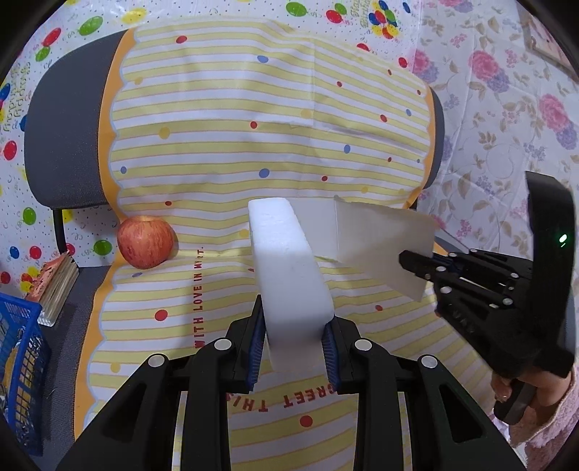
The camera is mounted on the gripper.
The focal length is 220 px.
The front-to-back separation from the red apple @ x=146, y=242 back to the spot at x=413, y=188 is 7.0 inches.
The image puts the spot at x=189, y=249 at a depth of 12.4 inches.
The depth at the spot at x=476, y=201 is 18.8 inches.
Of the spot at x=342, y=90 and the spot at x=355, y=378, the one farther from the camera is the spot at x=342, y=90.
The red apple @ x=146, y=242 and the spot at x=189, y=249 sit about 3.4 inches from each other.
The spot at x=161, y=198 lies at a distance from the spot at x=361, y=67 of about 14.7 inches.
Along the camera's viewing axis, the spot at x=161, y=198 is 10.1 inches out.
Looking through the camera, the spot at x=361, y=67 is about 10.7 inches away.
